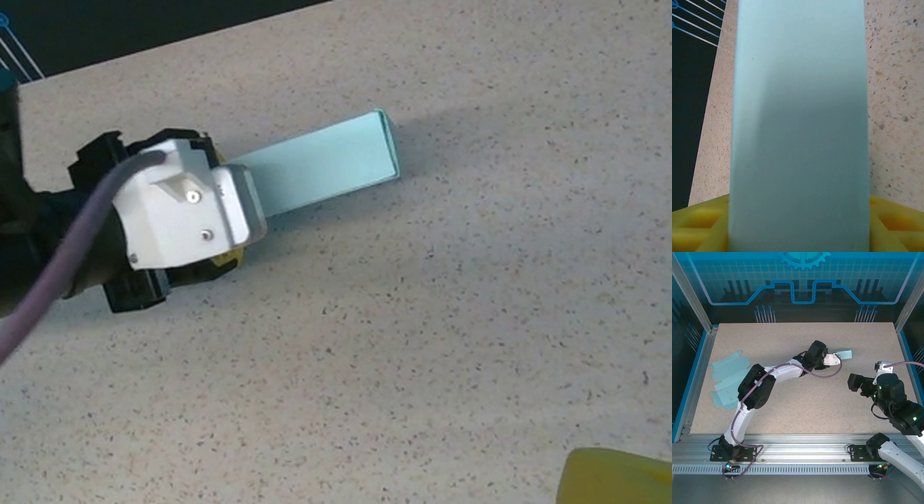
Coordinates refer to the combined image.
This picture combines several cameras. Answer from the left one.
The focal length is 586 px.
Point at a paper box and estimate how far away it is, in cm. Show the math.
Pixel: (324, 160)
Edges: (309, 133), (330, 197)
Span in pixels = √((330 - 309)² + (197 - 133)²) = 67 px
True span ≈ 4.5 cm
Distance from the camera = focal length × true span / span in pixels = 586 × 4.5 / 67 = 39.4 cm
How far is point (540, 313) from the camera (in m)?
0.38
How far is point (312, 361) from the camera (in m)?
0.41
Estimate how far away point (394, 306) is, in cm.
41.5
